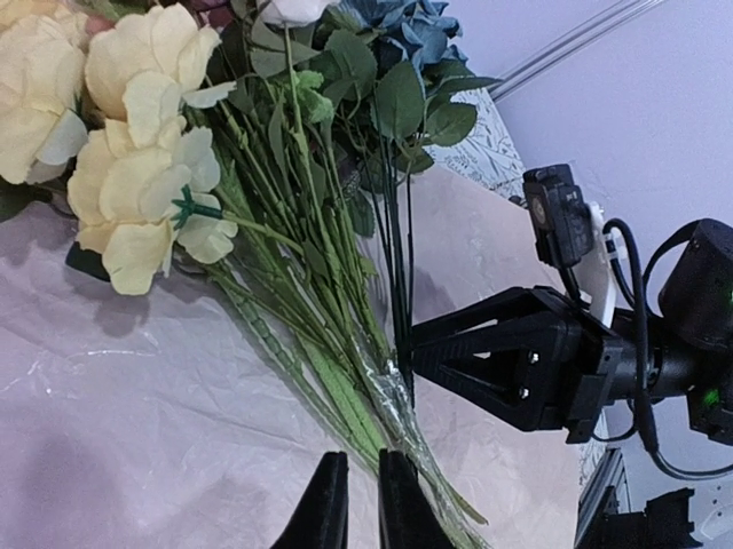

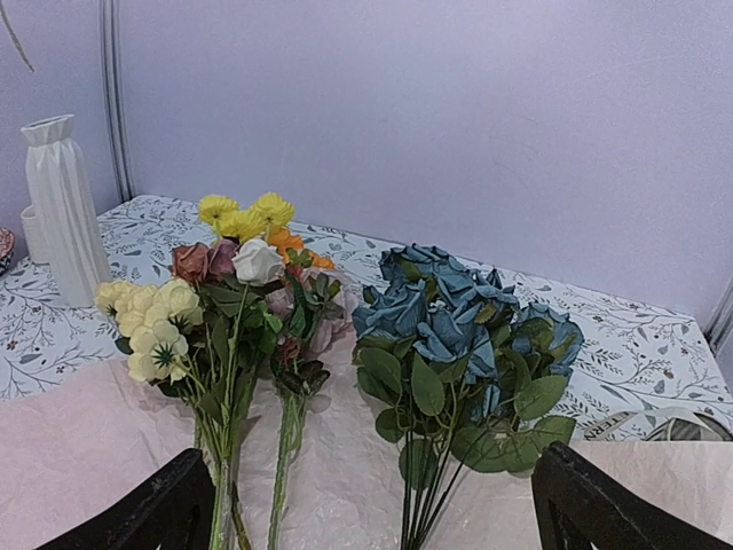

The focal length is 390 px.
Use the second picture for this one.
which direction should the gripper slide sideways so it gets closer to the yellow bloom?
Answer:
left
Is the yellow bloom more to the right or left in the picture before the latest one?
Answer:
left
